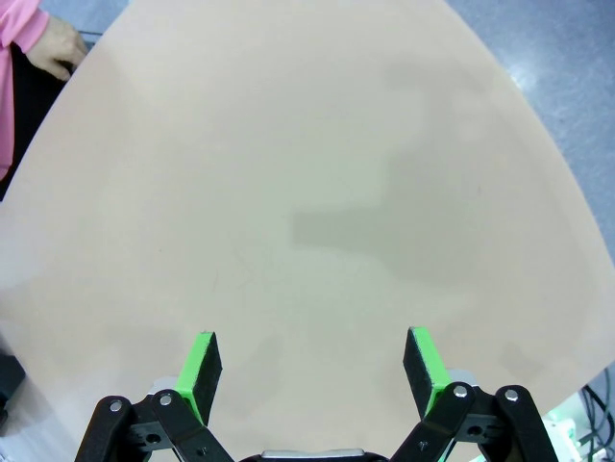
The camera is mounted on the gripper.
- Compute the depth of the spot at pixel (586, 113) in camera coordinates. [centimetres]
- Estimated at 86.0 cm.
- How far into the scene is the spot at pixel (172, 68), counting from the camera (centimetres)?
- Somewhere near 27.1 cm.
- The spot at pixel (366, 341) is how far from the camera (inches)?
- That's 11.3 in.
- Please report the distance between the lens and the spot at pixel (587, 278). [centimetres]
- 24.0 cm, roughly.
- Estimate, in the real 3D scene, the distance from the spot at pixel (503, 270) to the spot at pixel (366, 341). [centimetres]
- I get 12.9 cm.
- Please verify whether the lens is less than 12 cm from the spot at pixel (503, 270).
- nope
